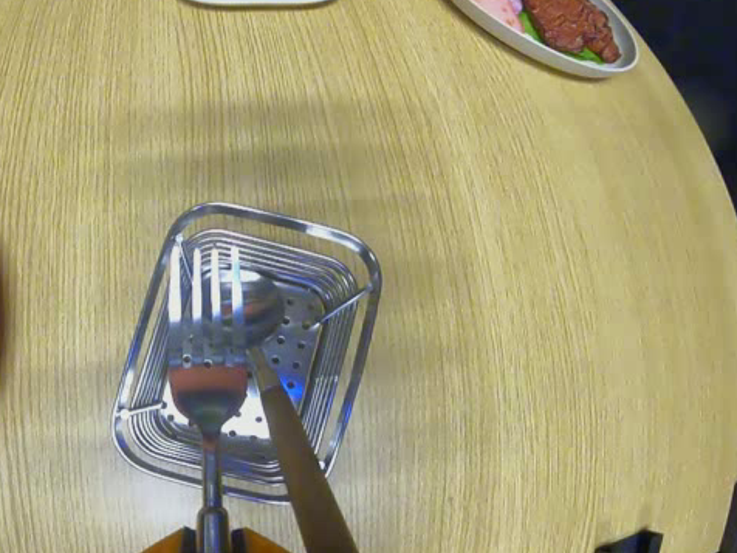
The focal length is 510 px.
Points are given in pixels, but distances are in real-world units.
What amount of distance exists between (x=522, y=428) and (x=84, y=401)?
24.6 cm

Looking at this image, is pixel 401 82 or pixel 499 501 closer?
pixel 499 501

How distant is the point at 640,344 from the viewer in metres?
0.307

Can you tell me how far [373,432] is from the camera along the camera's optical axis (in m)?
0.258

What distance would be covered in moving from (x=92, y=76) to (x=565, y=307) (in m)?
0.342

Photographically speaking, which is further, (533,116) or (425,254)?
(533,116)

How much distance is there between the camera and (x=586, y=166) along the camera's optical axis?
33.1 cm

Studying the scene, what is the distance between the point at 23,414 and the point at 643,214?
0.428 m

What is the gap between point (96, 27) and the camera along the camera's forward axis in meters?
0.288

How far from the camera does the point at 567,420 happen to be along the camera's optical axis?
11.18 inches

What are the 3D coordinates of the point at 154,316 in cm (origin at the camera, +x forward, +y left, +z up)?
(24.5, 11.0, -2.3)

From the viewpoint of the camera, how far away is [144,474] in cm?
22.3

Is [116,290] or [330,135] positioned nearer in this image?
[116,290]

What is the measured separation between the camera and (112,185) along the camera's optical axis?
259 mm

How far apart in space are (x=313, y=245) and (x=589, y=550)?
289 millimetres

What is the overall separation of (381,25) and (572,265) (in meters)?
0.226

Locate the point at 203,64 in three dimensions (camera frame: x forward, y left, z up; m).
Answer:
(0.292, 0.095, 0.162)

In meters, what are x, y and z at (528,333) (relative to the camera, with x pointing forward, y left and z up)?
(0.289, -0.096, -0.035)

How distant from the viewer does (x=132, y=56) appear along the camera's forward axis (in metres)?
0.285

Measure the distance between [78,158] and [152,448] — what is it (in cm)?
19.8

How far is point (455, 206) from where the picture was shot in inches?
11.75
